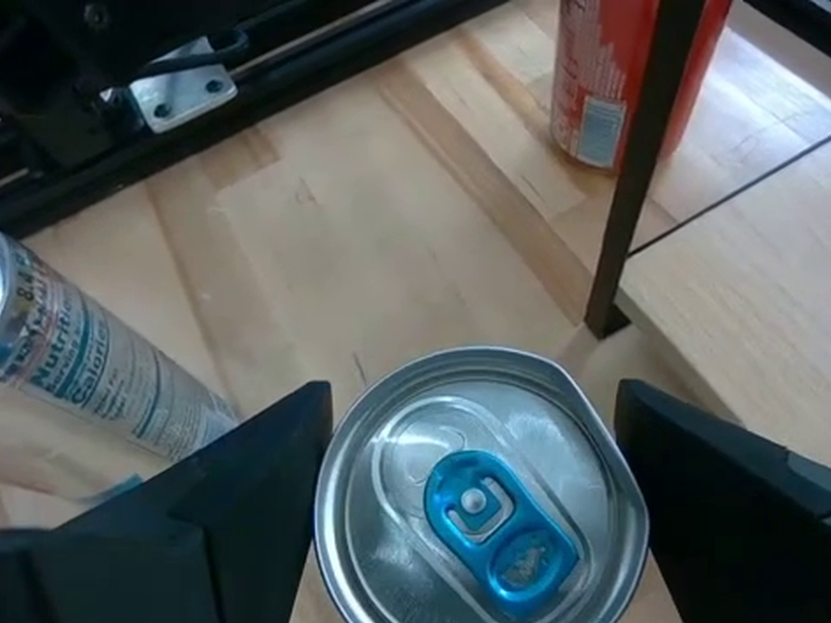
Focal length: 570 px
**In the end effector frame, what up/down move lines me up with the tall blue-and-silver can at (x=476, y=511) in meters?**
down by 0.010 meters

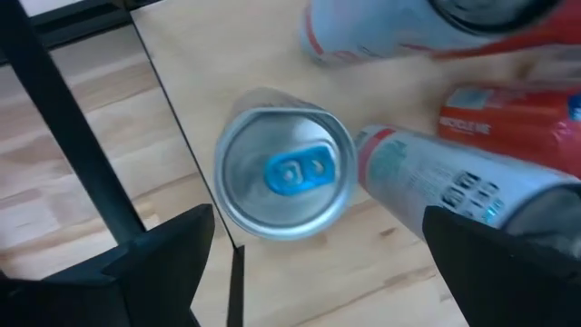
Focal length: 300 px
**In the end effector frame, what up/down move lines me up with the blue can at (x=283, y=173) in meters?**
up by 0.019 meters

